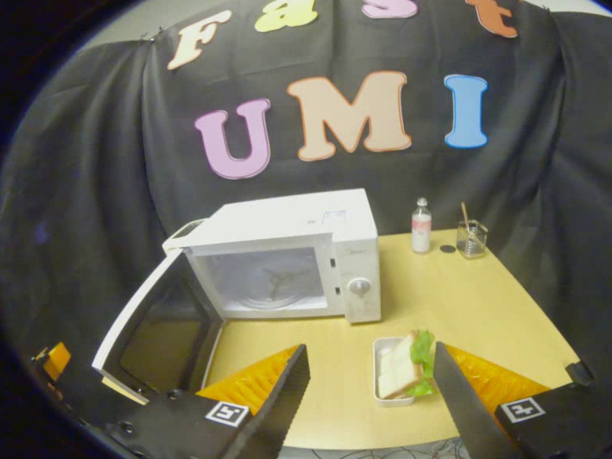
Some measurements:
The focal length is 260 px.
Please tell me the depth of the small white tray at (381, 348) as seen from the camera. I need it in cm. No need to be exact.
The small white tray at (381, 348) sits about 43 centimetres away.
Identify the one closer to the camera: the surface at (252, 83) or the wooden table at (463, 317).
The wooden table at (463, 317) is closest.
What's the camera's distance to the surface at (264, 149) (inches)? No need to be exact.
It's 32 inches away.
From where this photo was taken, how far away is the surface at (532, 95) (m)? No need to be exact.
Looks like 0.48 metres.
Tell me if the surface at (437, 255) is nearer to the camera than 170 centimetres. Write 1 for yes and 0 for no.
1
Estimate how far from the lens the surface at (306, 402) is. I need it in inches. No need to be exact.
Depth: 14 inches.
